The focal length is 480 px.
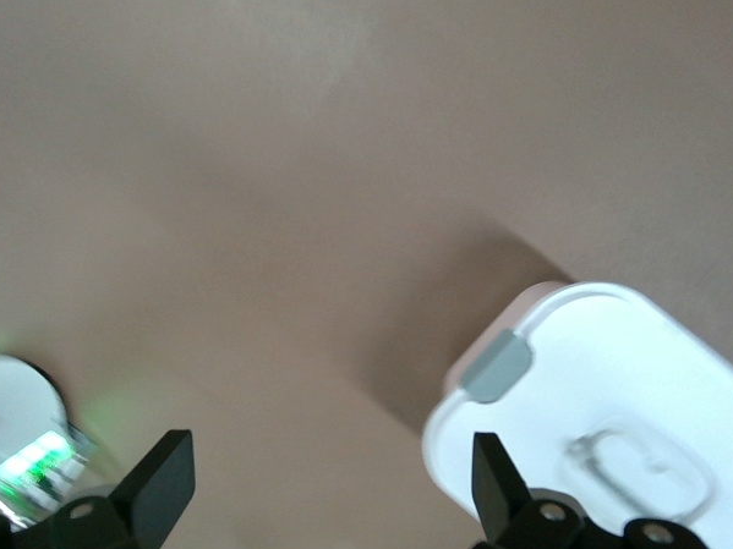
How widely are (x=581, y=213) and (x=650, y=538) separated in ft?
1.528

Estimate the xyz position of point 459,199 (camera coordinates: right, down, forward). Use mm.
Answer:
(101, -81, 519)

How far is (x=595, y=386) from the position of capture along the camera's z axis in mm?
391

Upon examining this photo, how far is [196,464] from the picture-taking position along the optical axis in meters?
0.617

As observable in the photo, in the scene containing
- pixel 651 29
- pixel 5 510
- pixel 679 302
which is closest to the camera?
pixel 651 29

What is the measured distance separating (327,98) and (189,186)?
189 millimetres

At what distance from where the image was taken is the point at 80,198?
0.562 metres

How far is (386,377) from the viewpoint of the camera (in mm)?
566

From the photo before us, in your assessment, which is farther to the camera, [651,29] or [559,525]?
[651,29]

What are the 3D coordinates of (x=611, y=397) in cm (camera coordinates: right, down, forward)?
(20.3, 10.3, 39.1)

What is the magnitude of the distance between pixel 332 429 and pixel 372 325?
0.145 meters

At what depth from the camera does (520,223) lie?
51.7cm

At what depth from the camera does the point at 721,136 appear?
0.482 meters

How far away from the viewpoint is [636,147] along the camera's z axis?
1.611 ft

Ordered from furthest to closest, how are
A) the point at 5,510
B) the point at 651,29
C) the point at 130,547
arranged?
the point at 5,510
the point at 651,29
the point at 130,547

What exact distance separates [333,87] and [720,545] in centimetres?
56.1

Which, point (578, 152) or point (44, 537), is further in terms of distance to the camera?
point (578, 152)

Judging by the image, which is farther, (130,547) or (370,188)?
(370,188)

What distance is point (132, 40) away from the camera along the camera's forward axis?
0.521 meters

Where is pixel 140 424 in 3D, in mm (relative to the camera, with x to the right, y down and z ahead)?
(-297, 197, 614)

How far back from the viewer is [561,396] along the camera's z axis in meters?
0.395

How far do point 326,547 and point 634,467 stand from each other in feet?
1.337

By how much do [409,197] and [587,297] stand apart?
0.726 feet
